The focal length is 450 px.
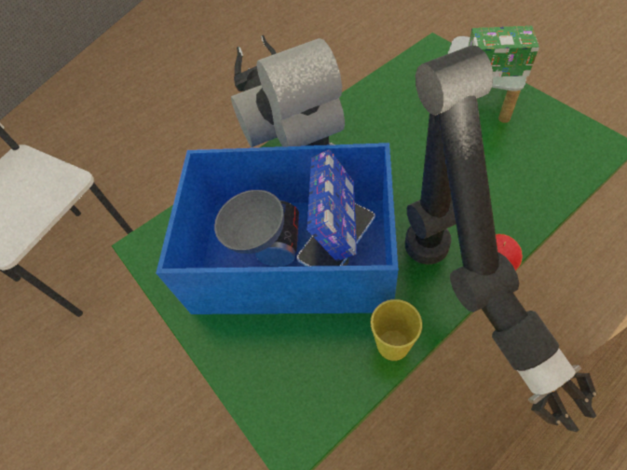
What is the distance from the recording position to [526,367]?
2.017ft

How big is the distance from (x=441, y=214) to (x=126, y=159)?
2.023 m

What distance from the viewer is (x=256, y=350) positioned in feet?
2.686

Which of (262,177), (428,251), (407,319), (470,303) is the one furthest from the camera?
(262,177)

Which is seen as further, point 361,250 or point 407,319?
point 361,250

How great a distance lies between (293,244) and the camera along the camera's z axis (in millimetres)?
859

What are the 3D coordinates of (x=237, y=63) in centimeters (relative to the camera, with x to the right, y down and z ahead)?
(-17.7, -39.6, 104.9)

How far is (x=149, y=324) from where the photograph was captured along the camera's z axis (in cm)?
186.1

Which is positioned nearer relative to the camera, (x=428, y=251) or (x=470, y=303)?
(x=470, y=303)

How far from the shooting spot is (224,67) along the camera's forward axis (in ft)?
8.828

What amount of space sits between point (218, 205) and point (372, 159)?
359 mm

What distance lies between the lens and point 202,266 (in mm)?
913

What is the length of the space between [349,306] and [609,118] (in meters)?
2.086

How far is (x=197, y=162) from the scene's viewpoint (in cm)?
88.0

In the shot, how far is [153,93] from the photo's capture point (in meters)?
2.625

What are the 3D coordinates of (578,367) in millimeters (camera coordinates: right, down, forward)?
(373, 187, 631)

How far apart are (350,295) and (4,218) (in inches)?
56.91
